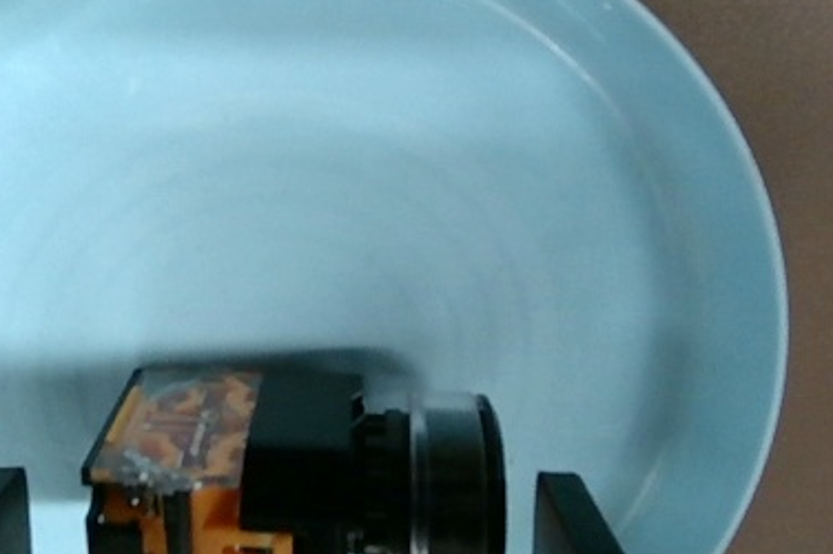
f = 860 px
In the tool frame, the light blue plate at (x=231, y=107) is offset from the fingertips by 1 cm left, 8 cm up and 1 cm back.
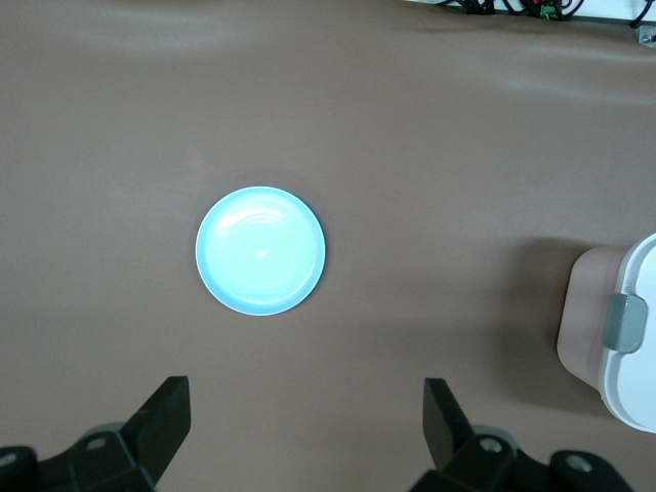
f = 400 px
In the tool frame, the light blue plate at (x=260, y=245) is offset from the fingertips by 9 cm left, 3 cm up and 42 cm forward.
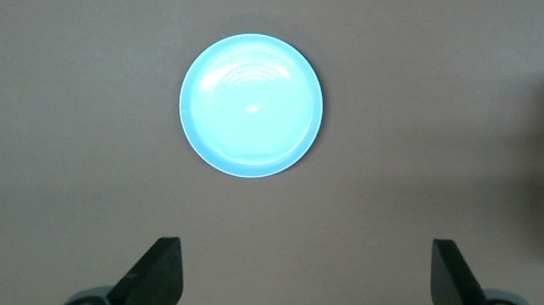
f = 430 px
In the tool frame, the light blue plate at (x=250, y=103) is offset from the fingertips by 10 cm left, 3 cm up and 40 cm forward.
